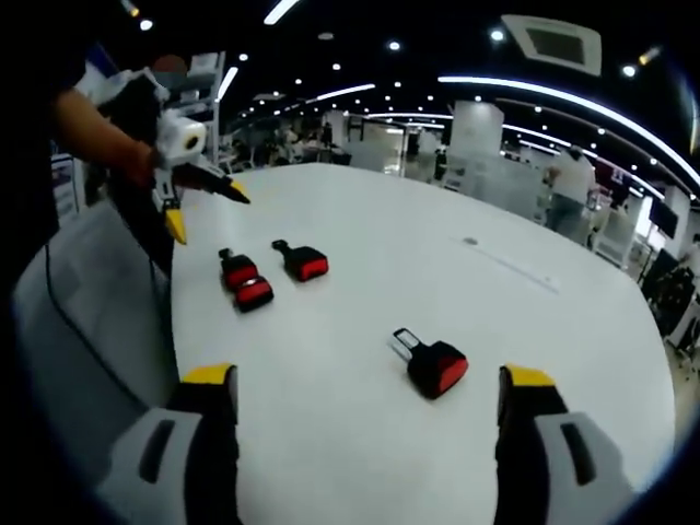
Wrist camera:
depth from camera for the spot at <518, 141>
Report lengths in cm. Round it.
approximately 406 cm
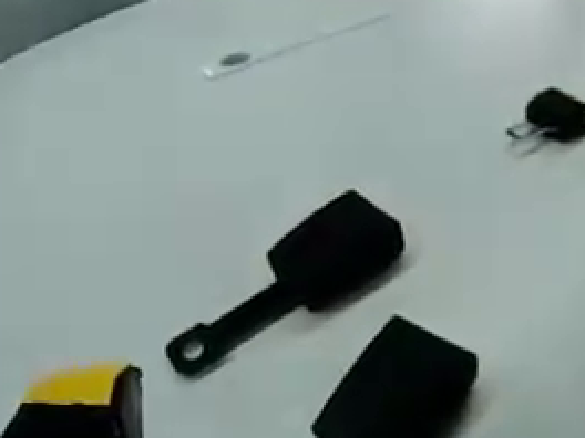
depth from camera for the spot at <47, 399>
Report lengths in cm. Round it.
approximately 9 cm
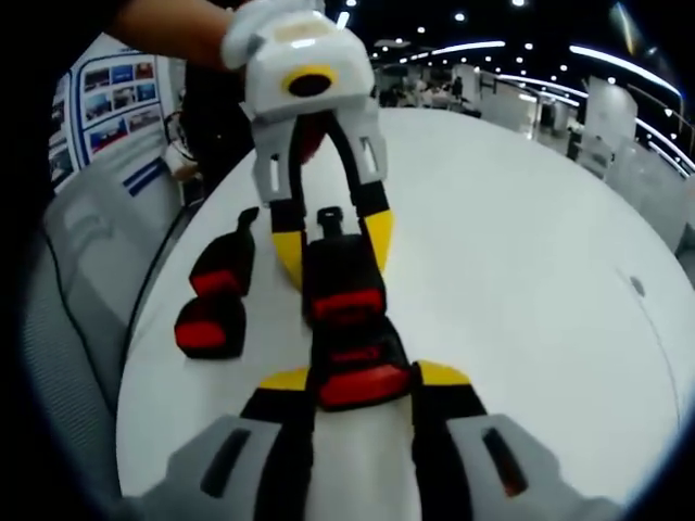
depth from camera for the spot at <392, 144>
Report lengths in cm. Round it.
approximately 48 cm
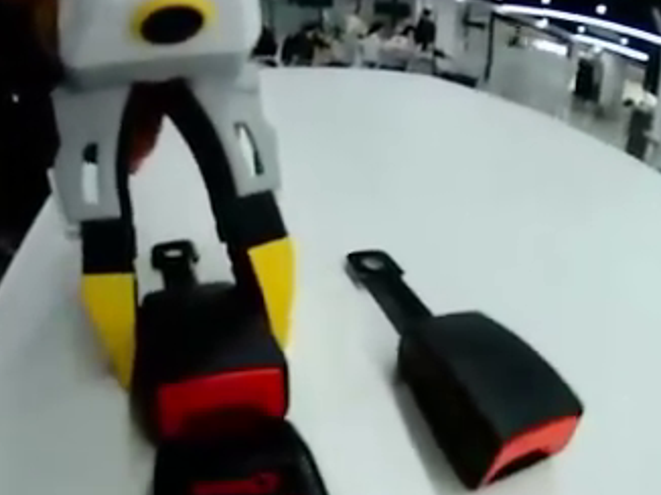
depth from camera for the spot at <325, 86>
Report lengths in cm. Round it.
approximately 98 cm
